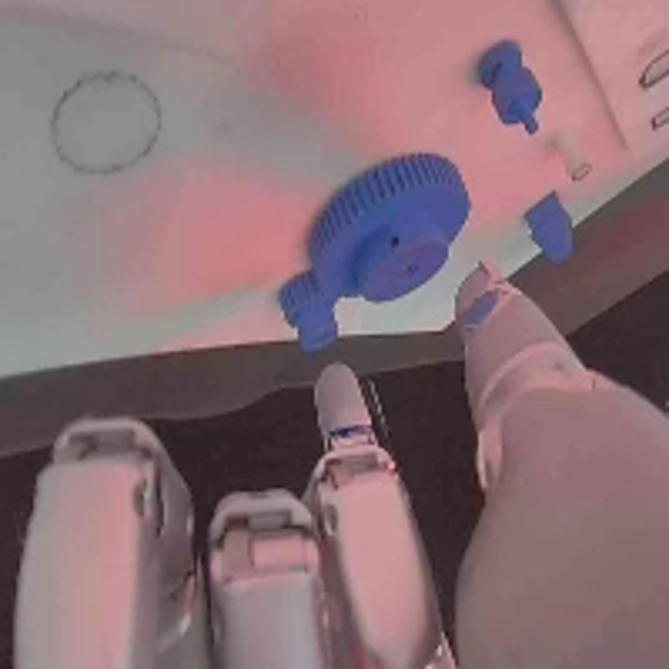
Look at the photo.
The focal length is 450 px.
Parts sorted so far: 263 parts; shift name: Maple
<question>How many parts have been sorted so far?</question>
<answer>So far, 263 parts have been sorted.</answer>
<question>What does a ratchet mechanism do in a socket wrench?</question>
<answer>Lets it turn the fastener in one direction only</answer>
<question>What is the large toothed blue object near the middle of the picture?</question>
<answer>Gear</answer>
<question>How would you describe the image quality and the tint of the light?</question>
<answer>Soft and slightly blurry, with a pinkish tint</answer>
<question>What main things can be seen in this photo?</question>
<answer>Blue plastic parts, robot fingers, a pale work surface</answer>
<question>What's the z-distance of the gear located at (383, 242) from the camera?</question>
<answer>6.2in, roughly.</answer>
